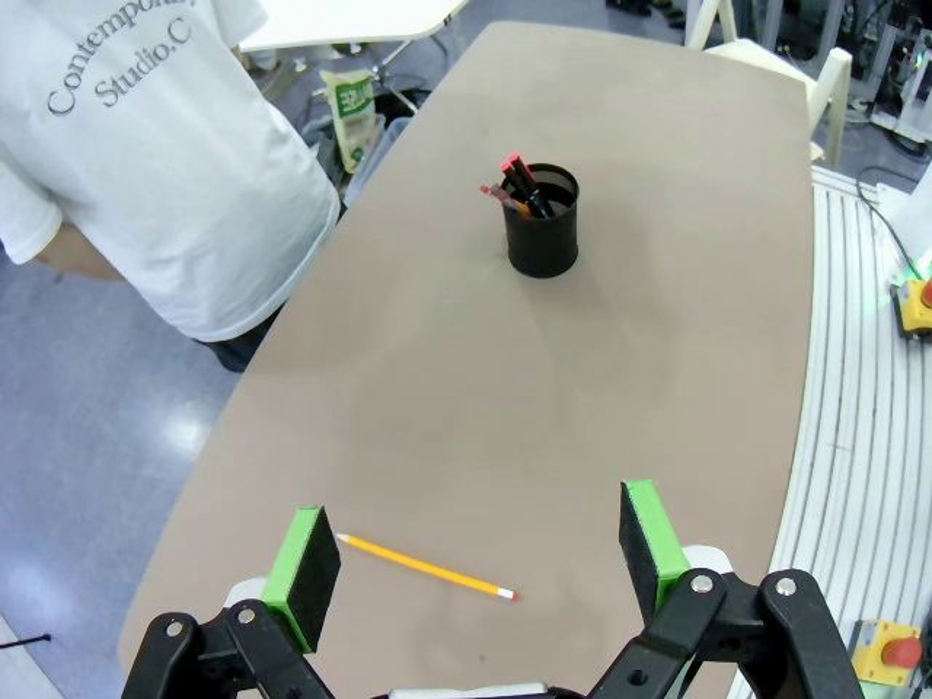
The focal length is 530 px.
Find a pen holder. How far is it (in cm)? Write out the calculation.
Location: (542, 222)
Opposite edges: (505, 219), (575, 221)
Apparent size = √((575 − 505)² + (221 − 219)²) = 70 px
Actual size ≈ 7.3 cm
Distance = focal length × actual size ÷ apparent size = 530 × 7.3 ÷ 70 = 55.3 cm
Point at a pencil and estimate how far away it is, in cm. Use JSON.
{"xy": [425, 570], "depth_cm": 46.1}
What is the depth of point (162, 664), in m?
0.078
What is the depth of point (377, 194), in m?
0.700
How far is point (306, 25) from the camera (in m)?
1.035
